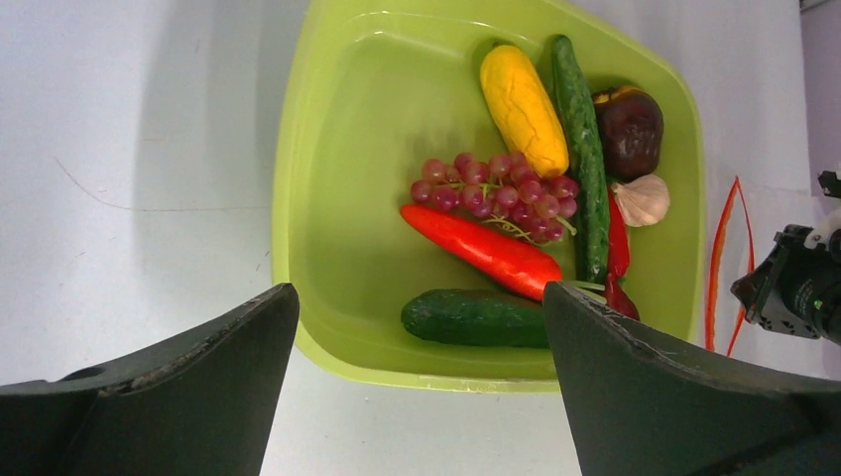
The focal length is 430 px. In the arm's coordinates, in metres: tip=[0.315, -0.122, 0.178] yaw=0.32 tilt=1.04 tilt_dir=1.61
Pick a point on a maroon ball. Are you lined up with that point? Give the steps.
Maroon ball: pixel (628, 130)
Where the gripper would land, going straight down: (317, 288)
Gap right in the image ≈ 0.250 m
Gap up in the image ≈ 0.135 m
Image right, in the arm's axes = (cos(yaw), sin(yaw)) = (cos(0.32), sin(0.32)) = (0.949, 0.315)
Image up, in the arm's axes = (-sin(yaw), cos(yaw)) = (-0.315, 0.949)
Move = gap right × image right + gap up × image up = 0.250 × (0.949, 0.315) + 0.135 × (-0.315, 0.949) = (0.195, 0.207) m
New position = tip + move = (0.315, -0.122) + (0.195, 0.207) = (0.510, 0.085) m
Distance to move = √(0.195² + 0.207²) = 0.284 m
Lined up (within 0.02 m)? 0.284 ≥ 0.02, so no
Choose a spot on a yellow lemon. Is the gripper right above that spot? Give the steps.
Yellow lemon: pixel (523, 110)
Where the gripper would land, going straight down: (317, 288)
Gap right in the image ≈ 0.153 m
Gap up in the image ≈ 0.143 m
Image right, in the arm's axes = (cos(yaw), sin(yaw)) = (cos(0.32), sin(0.32)) = (0.949, 0.315)
Image up, in the arm's axes = (-sin(yaw), cos(yaw)) = (-0.315, 0.949)
Move = gap right × image right + gap up × image up = 0.153 × (0.949, 0.315) + 0.143 × (-0.315, 0.949) = (0.100, 0.184) m
New position = tip + move = (0.315, -0.122) + (0.100, 0.184) = (0.415, 0.062) m
Distance to move = √(0.100² + 0.184²) = 0.209 m
Lined up (within 0.02 m)? 0.209 ≥ 0.02, so no
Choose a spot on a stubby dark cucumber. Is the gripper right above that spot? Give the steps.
Stubby dark cucumber: pixel (466, 317)
Where the gripper would land, going straight down: (317, 288)
Gap right in the image ≈ 0.097 m
Gap up in the image ≈ -0.021 m
Image right, in the arm's axes = (cos(yaw), sin(yaw)) = (cos(0.32), sin(0.32)) = (0.949, 0.315)
Image up, in the arm's axes = (-sin(yaw), cos(yaw)) = (-0.315, 0.949)
Move = gap right × image right + gap up × image up = 0.097 × (0.949, 0.315) + (-0.021) × (-0.315, 0.949) = (0.099, 0.011) m
New position = tip + move = (0.315, -0.122) + (0.099, 0.011) = (0.414, -0.111) m
Distance to move = √(0.099² + 0.011²) = 0.100 m
Lined up (within 0.02 m)? 0.100 ≥ 0.02, so no
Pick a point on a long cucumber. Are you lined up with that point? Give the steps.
Long cucumber: pixel (586, 149)
Where the gripper would land, going straight down: (317, 288)
Gap right in the image ≈ 0.210 m
Gap up in the image ≈ 0.116 m
Image right, in the arm's axes = (cos(yaw), sin(yaw)) = (cos(0.32), sin(0.32)) = (0.949, 0.315)
Image up, in the arm's axes = (-sin(yaw), cos(yaw)) = (-0.315, 0.949)
Move = gap right × image right + gap up × image up = 0.210 × (0.949, 0.315) + 0.116 × (-0.315, 0.949) = (0.163, 0.176) m
New position = tip + move = (0.315, -0.122) + (0.163, 0.176) = (0.478, 0.054) m
Distance to move = √(0.163² + 0.176²) = 0.240 m
Lined up (within 0.02 m)? 0.240 ≥ 0.02, so no
